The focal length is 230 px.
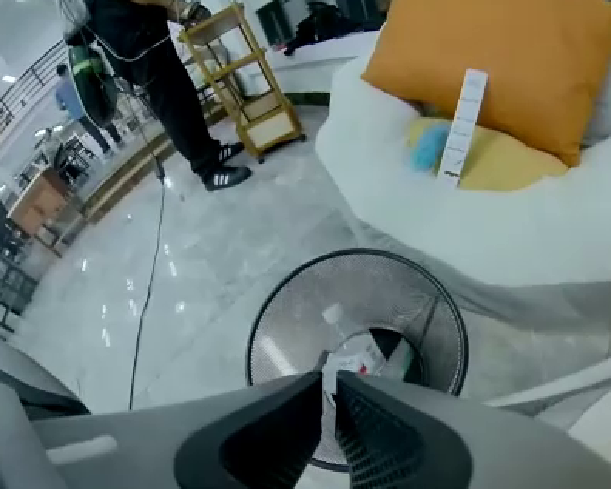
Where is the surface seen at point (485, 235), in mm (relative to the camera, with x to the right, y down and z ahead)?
(292, -19, 319)

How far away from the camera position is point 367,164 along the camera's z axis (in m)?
0.484

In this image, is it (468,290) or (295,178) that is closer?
(468,290)

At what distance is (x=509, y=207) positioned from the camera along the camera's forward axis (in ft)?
1.016

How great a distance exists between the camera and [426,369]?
366 millimetres

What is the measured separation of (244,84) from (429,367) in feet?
8.190

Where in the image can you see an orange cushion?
(499, 42)

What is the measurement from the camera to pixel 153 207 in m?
1.403

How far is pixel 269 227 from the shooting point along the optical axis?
2.651ft

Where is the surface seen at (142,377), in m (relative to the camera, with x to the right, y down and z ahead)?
(-0.526, 0.406, 0.607)

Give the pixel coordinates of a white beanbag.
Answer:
[585,227]

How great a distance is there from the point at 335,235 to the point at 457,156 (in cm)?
39.0

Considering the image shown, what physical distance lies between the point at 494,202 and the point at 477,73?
25.1 centimetres

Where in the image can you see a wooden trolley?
[235, 73]

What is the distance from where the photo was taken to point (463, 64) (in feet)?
1.097

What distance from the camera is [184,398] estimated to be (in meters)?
0.517

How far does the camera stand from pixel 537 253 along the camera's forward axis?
260mm

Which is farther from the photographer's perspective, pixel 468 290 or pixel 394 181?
pixel 394 181

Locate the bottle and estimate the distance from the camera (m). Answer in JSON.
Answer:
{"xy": [352, 344], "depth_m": 0.332}

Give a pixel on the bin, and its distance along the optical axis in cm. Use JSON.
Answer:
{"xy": [283, 320], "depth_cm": 30.1}

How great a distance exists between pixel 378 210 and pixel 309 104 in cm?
142.4

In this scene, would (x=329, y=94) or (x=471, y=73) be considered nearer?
(x=471, y=73)
